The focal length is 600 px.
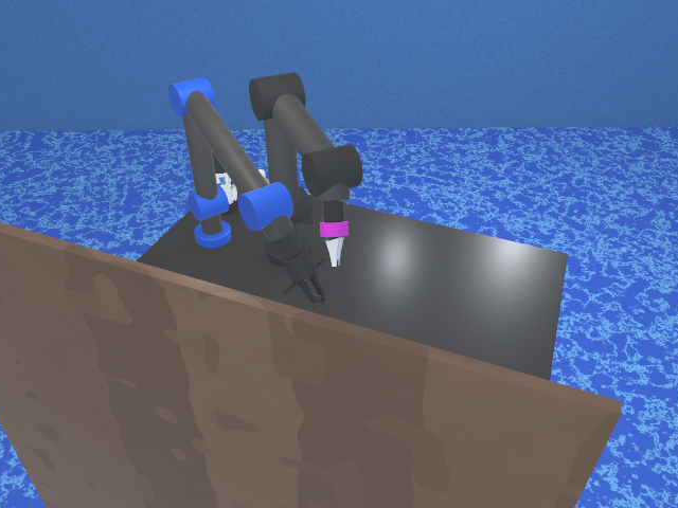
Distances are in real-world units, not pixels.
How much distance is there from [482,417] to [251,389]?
357 mm

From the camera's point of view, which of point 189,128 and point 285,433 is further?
point 189,128

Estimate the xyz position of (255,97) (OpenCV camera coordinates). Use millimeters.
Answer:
(-205, -383, 1461)

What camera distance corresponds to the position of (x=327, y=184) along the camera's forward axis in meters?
1.344

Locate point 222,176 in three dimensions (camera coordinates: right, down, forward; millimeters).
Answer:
(-355, -238, 1818)

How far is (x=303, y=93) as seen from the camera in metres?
1.458

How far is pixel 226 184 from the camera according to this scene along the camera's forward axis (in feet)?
6.035

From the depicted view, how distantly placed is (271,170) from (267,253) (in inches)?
10.35

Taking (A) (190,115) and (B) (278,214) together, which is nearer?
(B) (278,214)

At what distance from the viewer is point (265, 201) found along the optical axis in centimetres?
124.2

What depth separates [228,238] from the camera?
5.854 feet

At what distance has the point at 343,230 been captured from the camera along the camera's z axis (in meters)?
1.382

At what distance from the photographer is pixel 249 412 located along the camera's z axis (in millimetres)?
961

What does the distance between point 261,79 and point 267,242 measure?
492mm

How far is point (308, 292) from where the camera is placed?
4.410ft

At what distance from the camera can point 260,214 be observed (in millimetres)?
1235

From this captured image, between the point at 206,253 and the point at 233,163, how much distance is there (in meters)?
0.489

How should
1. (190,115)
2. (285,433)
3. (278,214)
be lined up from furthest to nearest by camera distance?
(190,115)
(278,214)
(285,433)

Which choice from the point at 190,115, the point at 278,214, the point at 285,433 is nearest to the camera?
the point at 285,433

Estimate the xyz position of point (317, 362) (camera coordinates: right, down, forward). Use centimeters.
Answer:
(-3.0, 15.0, 82.3)

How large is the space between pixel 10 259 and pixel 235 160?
52.7 cm

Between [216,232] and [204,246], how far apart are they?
0.175 feet
